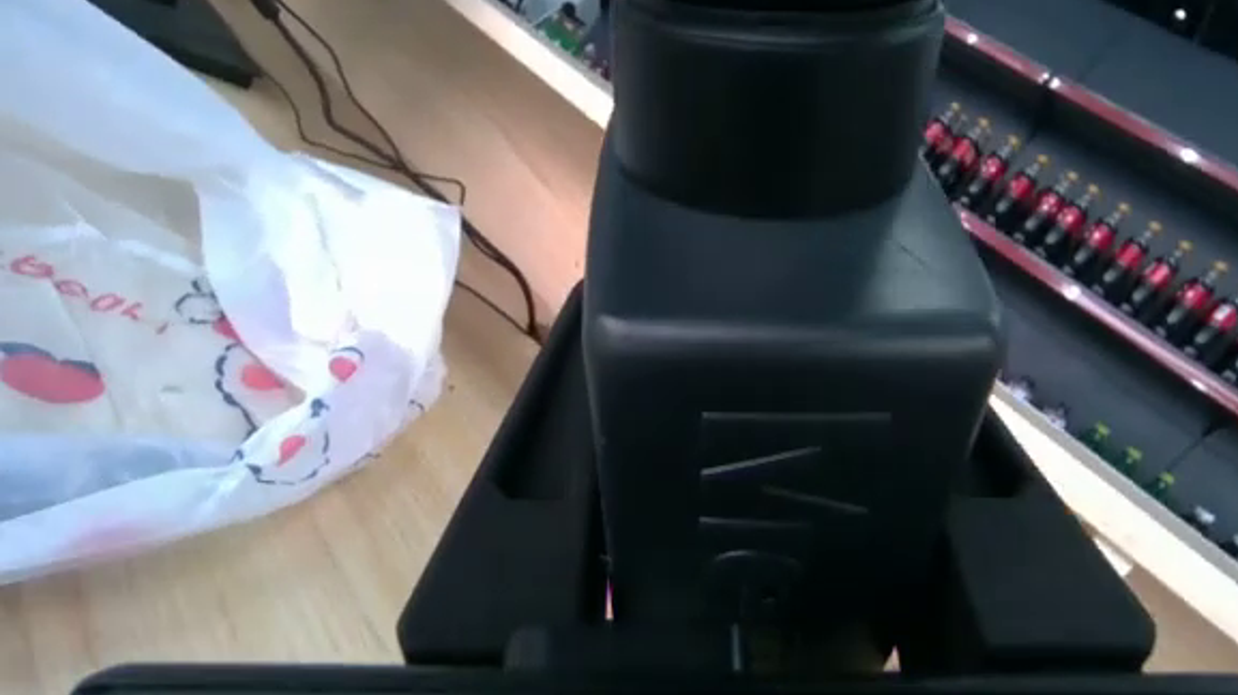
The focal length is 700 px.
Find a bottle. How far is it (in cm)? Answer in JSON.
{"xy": [1084, 262], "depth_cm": 172.4}
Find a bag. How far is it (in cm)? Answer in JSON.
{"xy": [226, 273], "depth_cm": 32.2}
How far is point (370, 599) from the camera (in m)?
0.258
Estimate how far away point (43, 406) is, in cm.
23.1
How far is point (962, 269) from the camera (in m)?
0.064
